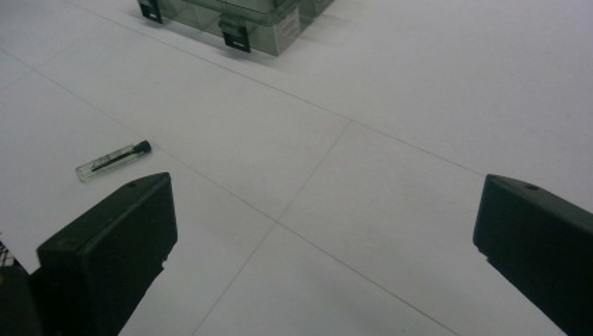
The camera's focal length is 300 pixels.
What's the depth to point <304, 279>? Roughly is fine.
That's 17 cm.
Looking at this photo, what's the depth of point <312, 27>? Roughly is fine.
It's about 29 cm away.
Distance of point <248, 213> from the lens? Roughly is fine.
Maybe 19 cm.
quick q: point <438, 191> farther from cam than point <115, 81>? Answer yes or no.
no
